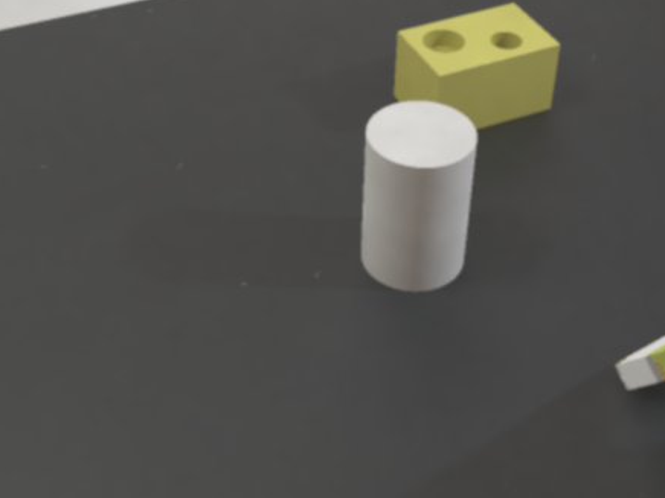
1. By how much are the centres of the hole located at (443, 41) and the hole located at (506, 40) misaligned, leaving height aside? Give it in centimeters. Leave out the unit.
3.5
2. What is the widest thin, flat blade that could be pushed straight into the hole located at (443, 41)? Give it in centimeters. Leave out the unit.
2.4
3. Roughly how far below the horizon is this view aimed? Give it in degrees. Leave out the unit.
43
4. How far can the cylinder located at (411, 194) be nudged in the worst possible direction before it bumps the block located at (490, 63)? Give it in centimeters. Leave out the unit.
7.0
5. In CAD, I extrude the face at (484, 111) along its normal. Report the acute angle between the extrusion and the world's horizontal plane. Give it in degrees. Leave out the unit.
0
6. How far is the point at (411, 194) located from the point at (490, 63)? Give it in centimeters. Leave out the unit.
14.2
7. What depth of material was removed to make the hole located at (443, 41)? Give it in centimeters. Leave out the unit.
1.1
